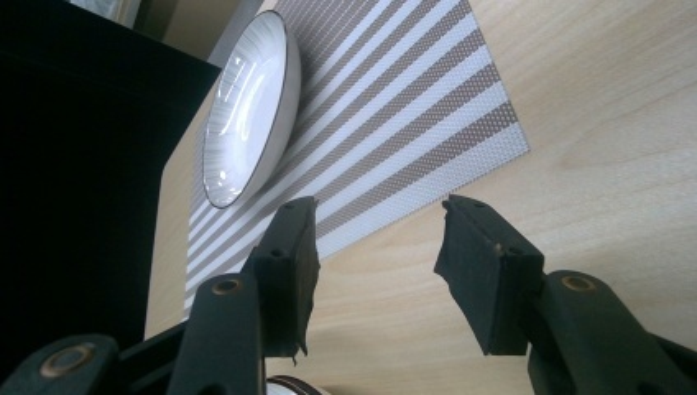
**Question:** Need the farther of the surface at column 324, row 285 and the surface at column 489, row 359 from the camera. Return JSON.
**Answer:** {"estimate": "surface at column 324, row 285"}

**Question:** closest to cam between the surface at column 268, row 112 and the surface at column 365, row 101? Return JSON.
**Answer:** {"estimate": "surface at column 365, row 101"}

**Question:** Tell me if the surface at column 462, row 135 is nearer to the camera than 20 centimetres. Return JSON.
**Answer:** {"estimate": true}

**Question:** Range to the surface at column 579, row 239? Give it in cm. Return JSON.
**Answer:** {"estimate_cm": 12.5}

